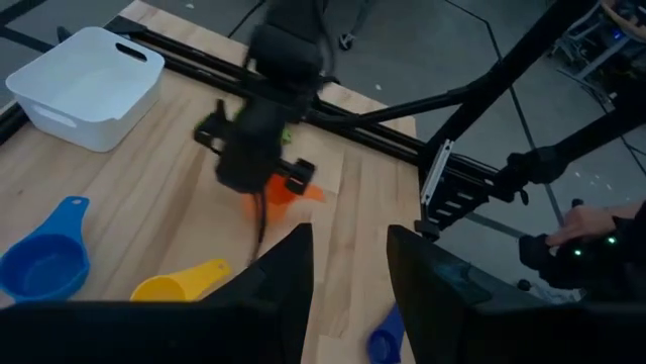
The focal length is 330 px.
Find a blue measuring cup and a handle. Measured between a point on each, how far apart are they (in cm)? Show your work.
Blue measuring cup: pixel (45, 262), depth ≈ 41.3 cm
Handle: pixel (64, 222), depth ≈ 40.7 cm
Gap in the image plane ≈ 5.8 cm
Depth gap = 41.3 − 40.7 = 0.6 cm
Straight-line distance = √(gap in the image plane² + depth gap²) = √(5.8² + 0.6²) = 5.8 cm
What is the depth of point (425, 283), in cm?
7.7
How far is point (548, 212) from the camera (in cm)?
248.9
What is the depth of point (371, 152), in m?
0.771
